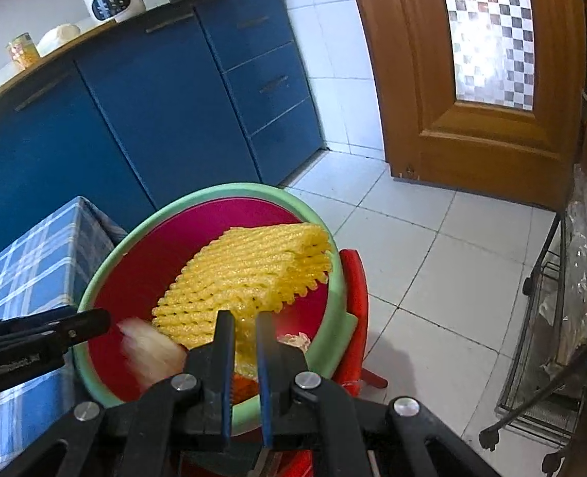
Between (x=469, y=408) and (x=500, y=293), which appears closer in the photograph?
(x=469, y=408)

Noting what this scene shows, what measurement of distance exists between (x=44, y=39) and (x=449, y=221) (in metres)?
1.401

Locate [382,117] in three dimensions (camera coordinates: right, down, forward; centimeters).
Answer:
(30.4, -39.2, 96.6)

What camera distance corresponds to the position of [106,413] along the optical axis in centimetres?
6.0

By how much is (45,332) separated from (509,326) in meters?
0.870

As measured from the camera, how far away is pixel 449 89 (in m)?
0.773

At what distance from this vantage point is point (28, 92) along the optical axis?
1.493ft

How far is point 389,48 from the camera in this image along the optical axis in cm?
77.0

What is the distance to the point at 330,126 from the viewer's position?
127.7 centimetres

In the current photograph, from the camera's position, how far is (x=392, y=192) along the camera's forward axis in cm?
108.9

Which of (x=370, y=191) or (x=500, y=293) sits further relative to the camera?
(x=370, y=191)

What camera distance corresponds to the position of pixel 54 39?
604 mm

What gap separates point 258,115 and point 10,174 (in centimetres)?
79.1

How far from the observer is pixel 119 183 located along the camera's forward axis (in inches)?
28.33

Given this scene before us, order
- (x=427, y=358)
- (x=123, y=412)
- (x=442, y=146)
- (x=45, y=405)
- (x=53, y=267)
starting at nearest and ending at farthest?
(x=123, y=412) < (x=45, y=405) < (x=53, y=267) < (x=427, y=358) < (x=442, y=146)

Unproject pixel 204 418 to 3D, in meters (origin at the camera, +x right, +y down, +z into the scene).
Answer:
(-0.020, 0.044, 0.066)

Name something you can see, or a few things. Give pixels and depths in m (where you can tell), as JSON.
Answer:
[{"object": "red stool", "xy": [355, 273], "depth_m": 0.270}, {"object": "yellow foam net", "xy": [247, 279]}, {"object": "wire rack", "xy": [540, 353]}, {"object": "tiled floor", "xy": [443, 258], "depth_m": 0.841}]

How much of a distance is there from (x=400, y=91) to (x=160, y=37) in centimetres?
71.0
